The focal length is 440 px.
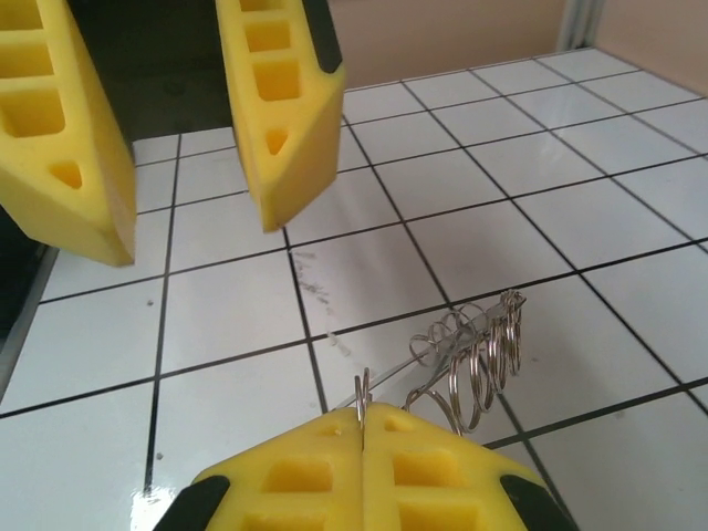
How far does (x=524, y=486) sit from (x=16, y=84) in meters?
0.11

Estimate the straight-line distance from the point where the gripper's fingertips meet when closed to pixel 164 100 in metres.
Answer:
0.12

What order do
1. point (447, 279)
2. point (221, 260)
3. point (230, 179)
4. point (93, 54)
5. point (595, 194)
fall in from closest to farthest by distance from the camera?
point (93, 54), point (447, 279), point (221, 260), point (595, 194), point (230, 179)

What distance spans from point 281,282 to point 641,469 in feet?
0.82

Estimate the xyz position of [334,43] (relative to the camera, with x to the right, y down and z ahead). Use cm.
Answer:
(-0.5, -5.4, 10.4)

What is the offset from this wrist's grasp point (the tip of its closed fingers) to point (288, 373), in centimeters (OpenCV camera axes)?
(-4.3, 3.1, 18.3)

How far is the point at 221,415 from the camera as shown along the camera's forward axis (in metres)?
0.26

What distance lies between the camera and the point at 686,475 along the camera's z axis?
214mm

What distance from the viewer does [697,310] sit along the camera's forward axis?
28.5cm

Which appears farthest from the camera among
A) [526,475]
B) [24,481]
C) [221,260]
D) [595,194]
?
[595,194]

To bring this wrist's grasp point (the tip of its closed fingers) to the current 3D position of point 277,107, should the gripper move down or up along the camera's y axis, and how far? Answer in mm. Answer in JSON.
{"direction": "up", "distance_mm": 70}

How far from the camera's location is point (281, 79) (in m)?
0.10

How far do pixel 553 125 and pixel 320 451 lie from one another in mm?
504

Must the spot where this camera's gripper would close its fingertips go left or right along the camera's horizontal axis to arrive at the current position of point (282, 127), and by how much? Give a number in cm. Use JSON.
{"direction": "left", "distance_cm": 1.7}

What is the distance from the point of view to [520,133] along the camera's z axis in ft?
1.55

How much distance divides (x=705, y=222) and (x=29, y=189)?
433 millimetres

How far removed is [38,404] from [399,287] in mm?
249

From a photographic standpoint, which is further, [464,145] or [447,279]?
[464,145]

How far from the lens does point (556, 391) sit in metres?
0.25

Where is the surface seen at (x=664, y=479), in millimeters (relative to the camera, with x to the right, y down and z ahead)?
(153, 103, 213)

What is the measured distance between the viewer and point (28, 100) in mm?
84

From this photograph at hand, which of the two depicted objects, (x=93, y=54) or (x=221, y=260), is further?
(x=221, y=260)

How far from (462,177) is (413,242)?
10.6cm

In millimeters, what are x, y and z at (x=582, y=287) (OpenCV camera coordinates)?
(162, 12, 307)

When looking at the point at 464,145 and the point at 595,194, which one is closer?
the point at 595,194

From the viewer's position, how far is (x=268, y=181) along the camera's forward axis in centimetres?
9.1

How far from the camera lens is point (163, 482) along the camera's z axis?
23.1cm
